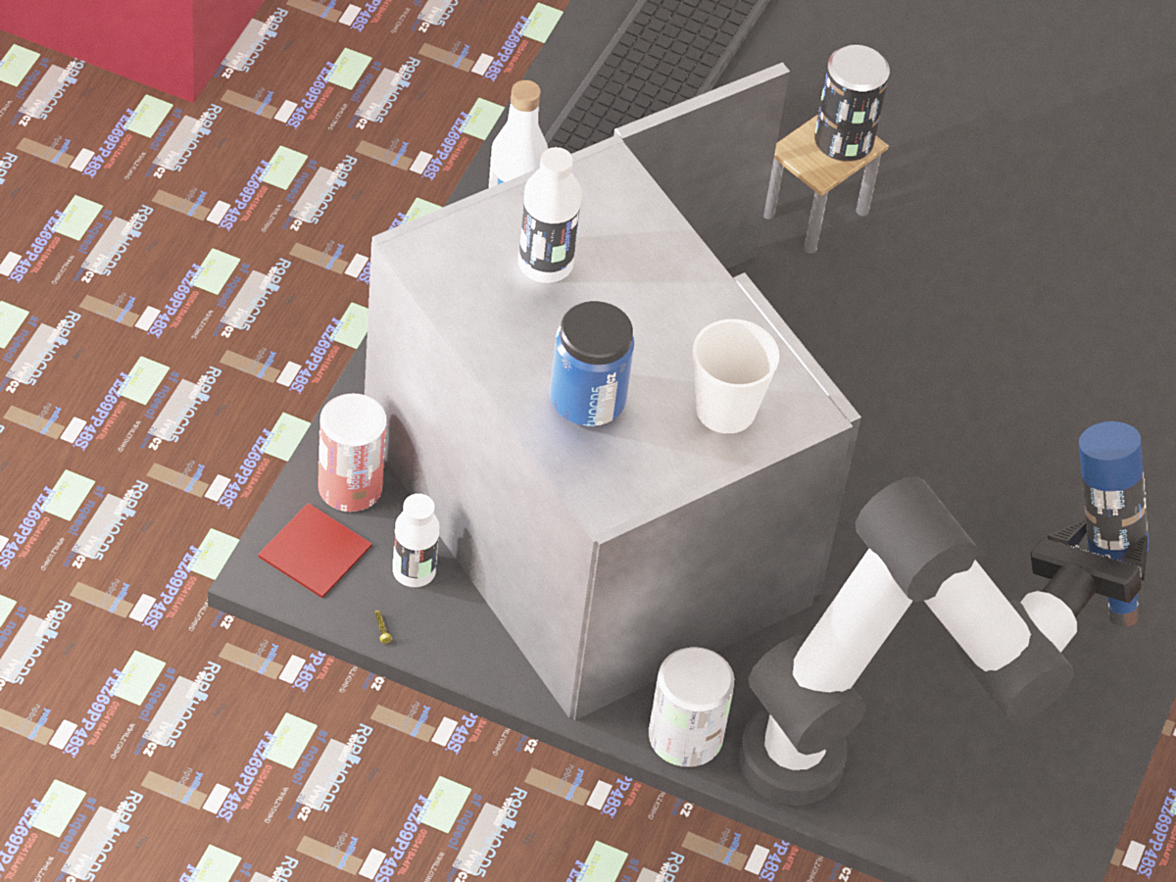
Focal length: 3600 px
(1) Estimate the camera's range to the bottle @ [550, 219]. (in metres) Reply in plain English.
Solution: 3.46 meters, roughly.
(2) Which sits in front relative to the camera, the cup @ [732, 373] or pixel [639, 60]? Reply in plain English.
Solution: The cup @ [732, 373] is closest.
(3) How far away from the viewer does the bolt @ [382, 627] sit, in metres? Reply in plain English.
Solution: That's 3.63 meters.
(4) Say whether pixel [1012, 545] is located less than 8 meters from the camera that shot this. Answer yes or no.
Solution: Yes.
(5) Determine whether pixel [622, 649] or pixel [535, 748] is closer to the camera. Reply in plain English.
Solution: Pixel [622, 649].
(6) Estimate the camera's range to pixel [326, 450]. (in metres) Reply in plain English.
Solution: The depth is 3.65 meters.
